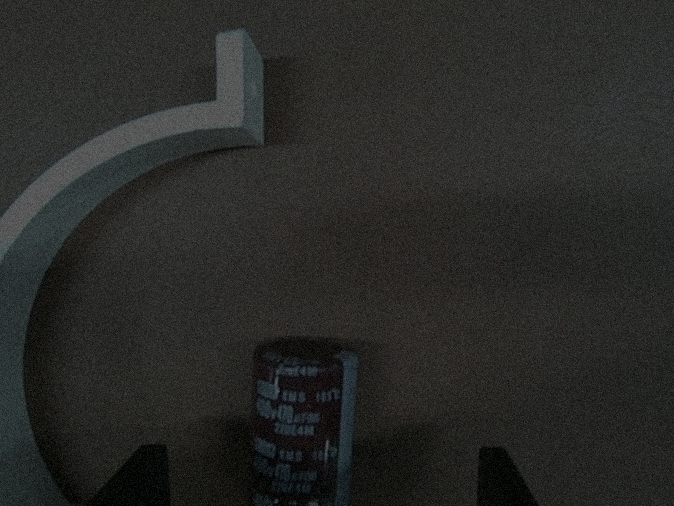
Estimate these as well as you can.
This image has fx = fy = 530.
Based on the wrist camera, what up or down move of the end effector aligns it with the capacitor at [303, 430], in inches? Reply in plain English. Approximately 0.9 inches up.
